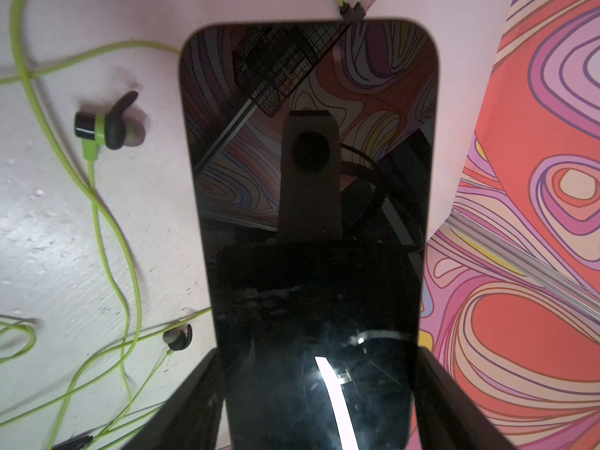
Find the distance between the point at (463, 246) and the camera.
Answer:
Somewhere near 0.688 m.
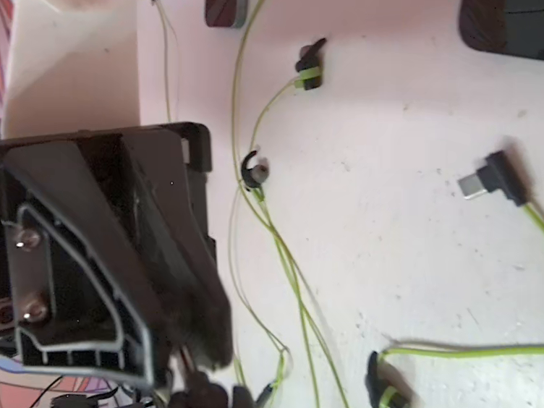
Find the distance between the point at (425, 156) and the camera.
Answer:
Somewhere near 0.235 m.
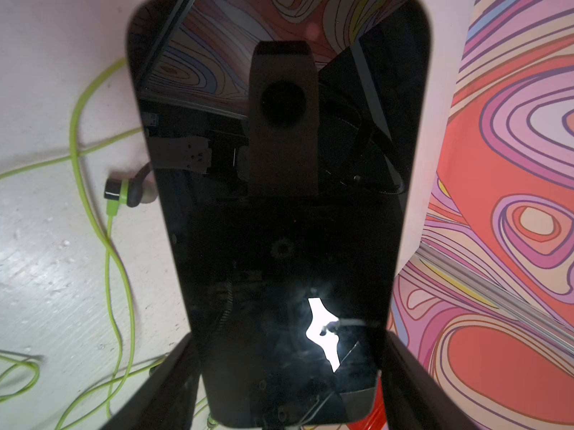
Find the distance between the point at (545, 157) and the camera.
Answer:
Somewhere near 0.378 m.
